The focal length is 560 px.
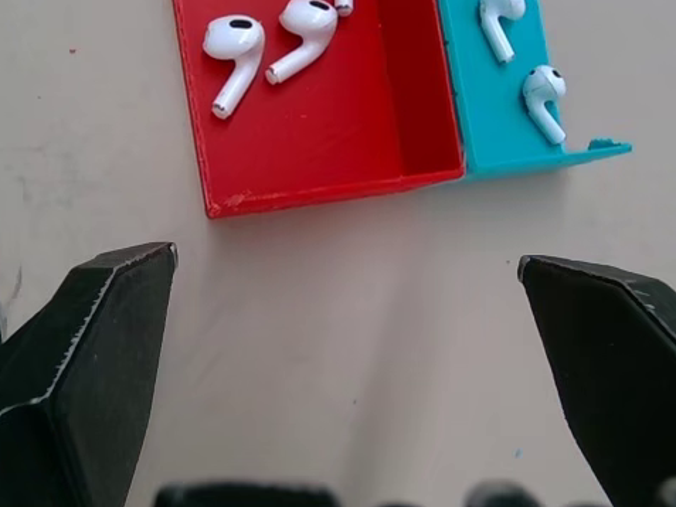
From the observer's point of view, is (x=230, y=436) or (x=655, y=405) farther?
(x=230, y=436)

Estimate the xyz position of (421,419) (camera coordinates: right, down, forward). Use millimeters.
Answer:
(28, 57, 193)

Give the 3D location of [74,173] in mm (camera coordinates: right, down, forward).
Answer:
(-74, -22, 152)

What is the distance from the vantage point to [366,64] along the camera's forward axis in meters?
0.187

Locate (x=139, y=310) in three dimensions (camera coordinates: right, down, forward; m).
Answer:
(-0.030, 0.009, 0.083)

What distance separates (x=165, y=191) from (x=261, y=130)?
35 mm

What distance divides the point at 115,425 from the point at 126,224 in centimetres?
9.6

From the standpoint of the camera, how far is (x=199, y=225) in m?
0.165

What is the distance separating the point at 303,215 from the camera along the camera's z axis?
180mm

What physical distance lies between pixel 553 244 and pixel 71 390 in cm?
19.8

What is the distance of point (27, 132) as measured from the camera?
147 millimetres

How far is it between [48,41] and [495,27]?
5.98 inches

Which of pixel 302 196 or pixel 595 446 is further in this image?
pixel 302 196

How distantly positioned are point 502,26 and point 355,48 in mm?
66

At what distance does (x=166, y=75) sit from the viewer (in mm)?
163

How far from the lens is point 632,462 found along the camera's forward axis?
7.6cm

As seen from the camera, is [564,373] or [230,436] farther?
[230,436]

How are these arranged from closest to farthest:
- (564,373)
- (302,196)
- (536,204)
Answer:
(564,373), (302,196), (536,204)

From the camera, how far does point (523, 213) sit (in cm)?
21.6

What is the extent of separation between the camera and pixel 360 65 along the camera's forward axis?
0.610 feet

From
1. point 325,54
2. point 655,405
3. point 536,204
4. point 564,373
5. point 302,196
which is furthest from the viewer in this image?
point 536,204

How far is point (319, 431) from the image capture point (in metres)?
0.178

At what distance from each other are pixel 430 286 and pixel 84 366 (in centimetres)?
14.8
